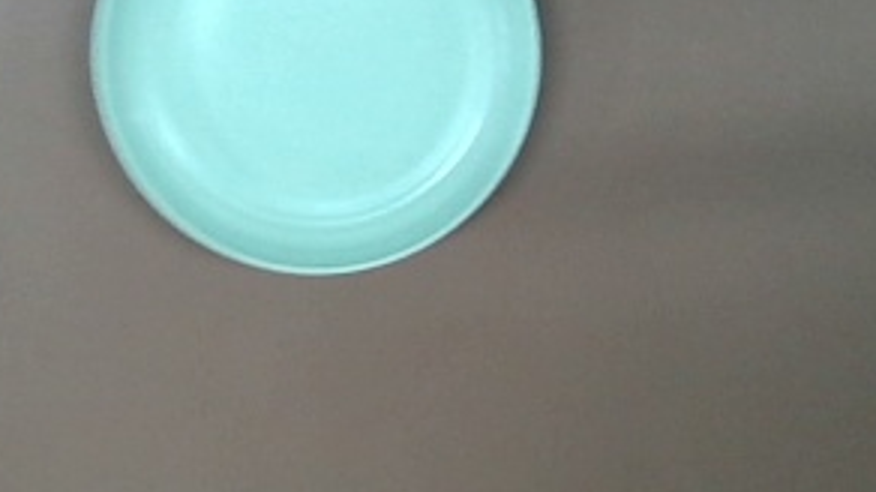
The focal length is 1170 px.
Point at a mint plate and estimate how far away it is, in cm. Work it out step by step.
Location: (319, 58)
Endpoints: (91, 55), (541, 55)
Size in pixels = 541 - 91 = 450 px
Physical size ≈ 20.3 cm
Distance from the camera = focal length · physical size / size in pixels = 1170 · 20.3 / 450 = 52.8 cm
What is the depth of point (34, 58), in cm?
55.7
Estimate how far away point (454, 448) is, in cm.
59.5
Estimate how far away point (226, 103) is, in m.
0.55
